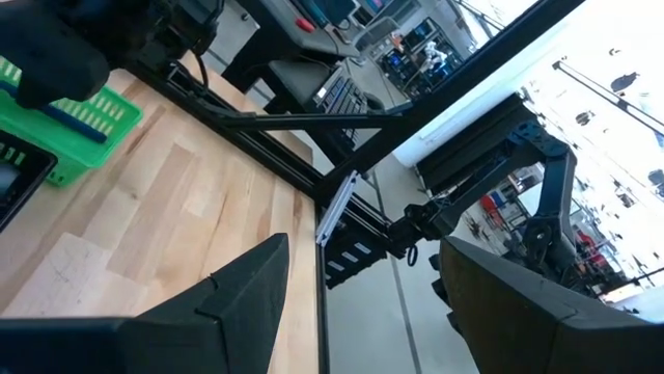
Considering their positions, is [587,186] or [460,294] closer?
[460,294]

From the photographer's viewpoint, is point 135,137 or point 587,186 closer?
point 135,137

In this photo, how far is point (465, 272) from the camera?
9.0 cm

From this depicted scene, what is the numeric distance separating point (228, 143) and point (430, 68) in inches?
157.29

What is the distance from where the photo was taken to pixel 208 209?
0.45 meters

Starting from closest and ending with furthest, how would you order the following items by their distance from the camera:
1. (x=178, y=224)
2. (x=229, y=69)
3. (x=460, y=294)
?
(x=460, y=294) < (x=178, y=224) < (x=229, y=69)

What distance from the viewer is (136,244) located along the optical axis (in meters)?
0.35

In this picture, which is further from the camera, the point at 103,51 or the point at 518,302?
the point at 103,51

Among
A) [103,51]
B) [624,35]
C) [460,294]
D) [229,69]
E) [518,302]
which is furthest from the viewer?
[624,35]

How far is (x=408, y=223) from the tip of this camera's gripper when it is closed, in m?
0.69

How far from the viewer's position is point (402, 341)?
6.788 ft

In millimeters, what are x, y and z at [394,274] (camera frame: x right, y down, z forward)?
(447, 634, 2519)

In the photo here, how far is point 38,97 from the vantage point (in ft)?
0.91

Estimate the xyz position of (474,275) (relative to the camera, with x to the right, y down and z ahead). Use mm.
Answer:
(35, 22, 85)

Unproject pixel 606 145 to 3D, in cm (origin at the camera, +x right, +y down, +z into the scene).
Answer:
(295.6, -48.0, 362.1)

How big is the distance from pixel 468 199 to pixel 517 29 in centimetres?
39.1

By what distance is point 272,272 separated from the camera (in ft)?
0.28

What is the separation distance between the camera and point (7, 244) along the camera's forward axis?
0.27 m

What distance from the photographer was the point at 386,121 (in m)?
0.55

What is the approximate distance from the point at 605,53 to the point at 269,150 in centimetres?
437.5

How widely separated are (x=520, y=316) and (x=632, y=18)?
4.70 meters

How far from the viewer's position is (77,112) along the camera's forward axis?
37.1 centimetres

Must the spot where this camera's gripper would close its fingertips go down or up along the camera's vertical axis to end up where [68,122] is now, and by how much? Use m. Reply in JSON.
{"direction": "up", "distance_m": 0.093}

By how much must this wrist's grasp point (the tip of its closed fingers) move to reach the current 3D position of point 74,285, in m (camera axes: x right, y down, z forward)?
(-0.234, 0.063, 0.176)

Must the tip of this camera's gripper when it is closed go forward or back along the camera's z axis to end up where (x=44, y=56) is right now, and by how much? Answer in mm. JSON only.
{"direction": "forward", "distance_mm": 97}

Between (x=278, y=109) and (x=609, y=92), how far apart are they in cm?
417.0

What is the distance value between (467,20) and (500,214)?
7.428 feet
